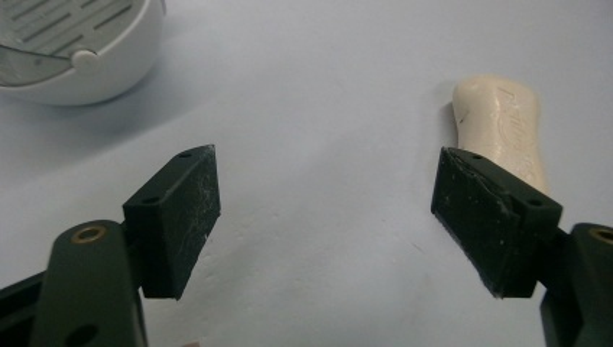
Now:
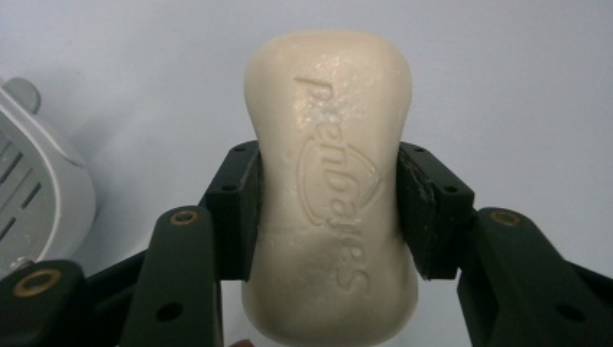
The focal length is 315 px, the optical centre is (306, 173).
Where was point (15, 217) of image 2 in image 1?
[83, 34]
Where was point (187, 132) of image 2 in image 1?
[250, 47]
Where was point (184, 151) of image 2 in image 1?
[244, 59]
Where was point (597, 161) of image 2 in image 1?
out of view
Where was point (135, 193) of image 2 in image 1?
[187, 78]
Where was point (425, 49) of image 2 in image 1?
[467, 47]
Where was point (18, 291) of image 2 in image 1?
on the gripper
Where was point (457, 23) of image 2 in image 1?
[494, 37]
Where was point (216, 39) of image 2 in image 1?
out of view
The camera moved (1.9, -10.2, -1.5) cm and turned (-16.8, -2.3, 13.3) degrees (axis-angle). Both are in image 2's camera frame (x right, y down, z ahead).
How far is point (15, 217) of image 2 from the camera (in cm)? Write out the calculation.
Same point in image 1: (83, 34)
Lens distortion: small
Without the rotation = (83, 34) rotated by (16.8, 2.3, -13.3) degrees = (26, -21)
Shift in y = -21 - 217 = -238 px
Pixels from centre = -21 - 173 = -194 px
Depth = (focal length · move down - pixels from centre · move ahead) / shift = (315 · (-10.2) - (-194) · (-1.5)) / (-238) = (-3213 - 291) / (-238) = -3504 / (-238) = 14.7 cm
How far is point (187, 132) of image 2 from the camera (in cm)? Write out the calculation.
Same point in image 1: (250, 47)
Lens distortion: small
Without the rotation = (250, 47) rotated by (16.8, 2.3, -13.3) degrees = (210, -56)
Shift in y = -56 - 132 = -188 px
Pixels from centre = -56 - 173 = -229 px
Depth = (focal length · move down - pixels from centre · move ahead) / shift = (315 · (-10.2) - (-229) · (-1.5)) / (-188) = (-3213 - 343.5) / (-188) = -3556.5 / (-188) = 18.9 cm
